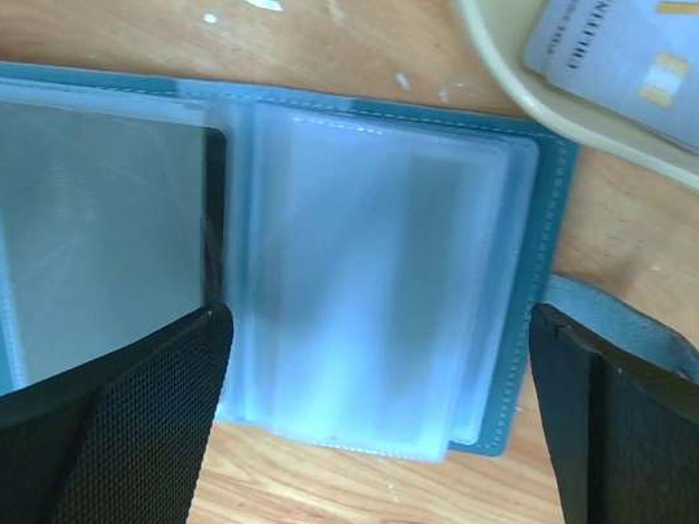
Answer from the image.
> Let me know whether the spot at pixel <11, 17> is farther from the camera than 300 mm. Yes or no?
no
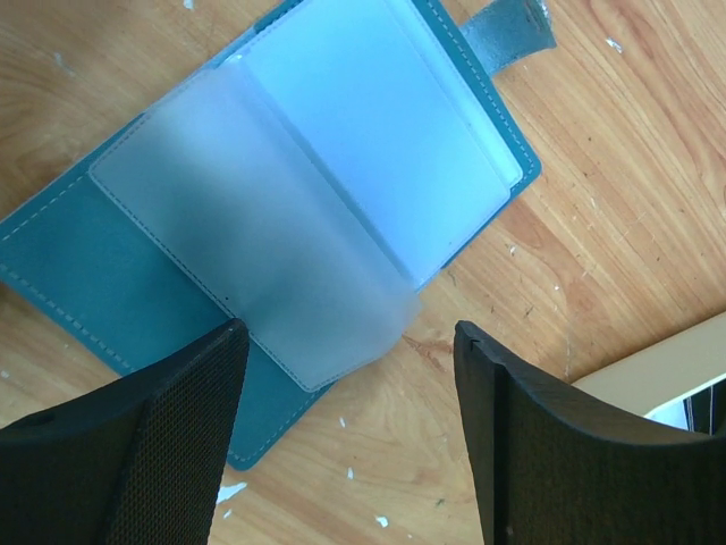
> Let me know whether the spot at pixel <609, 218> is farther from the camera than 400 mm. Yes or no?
no
